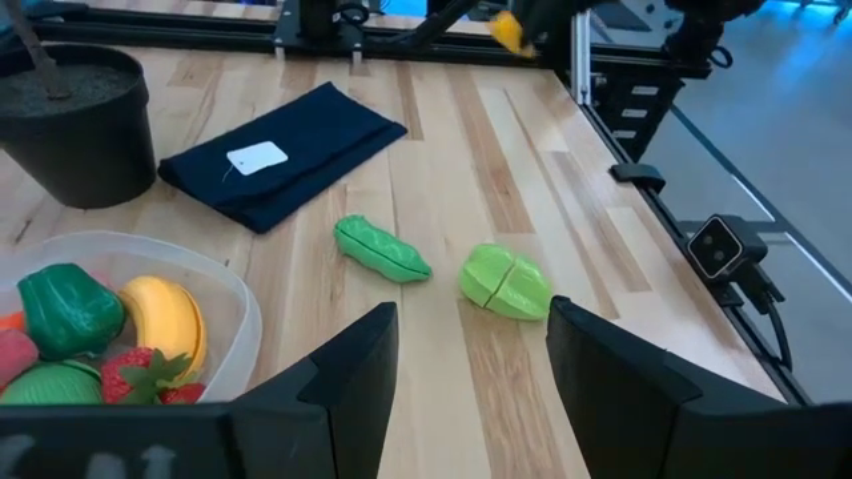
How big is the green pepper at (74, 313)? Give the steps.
Real size ~ 5.5 cm
Opposite edges: (65, 264), (82, 354)
Apparent size = sqrt((82 - 65)**2 + (354 - 264)**2) = 92 px
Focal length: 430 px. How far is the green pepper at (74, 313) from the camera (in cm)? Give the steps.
Distance from the camera = focal length * real size / apparent size = 430 * 5.5 / 92 = 25.7 cm
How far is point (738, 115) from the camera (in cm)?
272.1
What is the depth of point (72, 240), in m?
0.28
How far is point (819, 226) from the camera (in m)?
1.98
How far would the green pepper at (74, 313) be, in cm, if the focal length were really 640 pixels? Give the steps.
Distance from the camera = focal length * real size / apparent size = 640 * 5.5 / 92 = 38.3 cm
